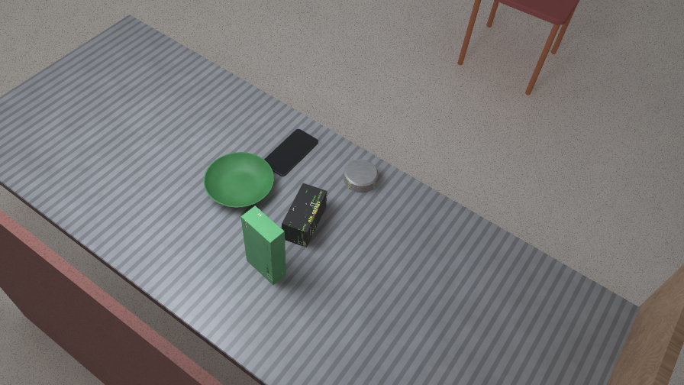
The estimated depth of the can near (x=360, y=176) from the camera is 1.5 m.
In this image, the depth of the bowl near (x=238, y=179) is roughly 1.5 m.
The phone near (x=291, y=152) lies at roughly 1.5 m from the camera.
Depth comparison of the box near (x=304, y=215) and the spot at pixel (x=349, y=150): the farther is the spot at pixel (x=349, y=150).
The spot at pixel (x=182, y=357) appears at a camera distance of 1.0 m.
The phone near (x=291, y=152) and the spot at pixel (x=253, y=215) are 0.4 m apart.
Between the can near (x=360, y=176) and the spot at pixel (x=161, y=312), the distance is 1.1 m.
